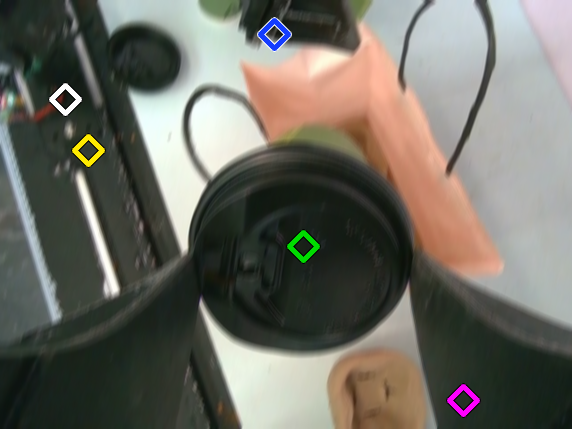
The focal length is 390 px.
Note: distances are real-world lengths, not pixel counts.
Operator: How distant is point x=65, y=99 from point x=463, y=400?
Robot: Around 576 mm.
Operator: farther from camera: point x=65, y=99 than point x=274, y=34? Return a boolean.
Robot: True
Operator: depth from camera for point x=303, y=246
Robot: Around 139 mm.
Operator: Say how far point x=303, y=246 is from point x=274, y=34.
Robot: Around 200 mm.
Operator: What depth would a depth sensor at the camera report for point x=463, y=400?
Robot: Around 89 mm.
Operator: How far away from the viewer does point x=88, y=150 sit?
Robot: Around 517 mm.
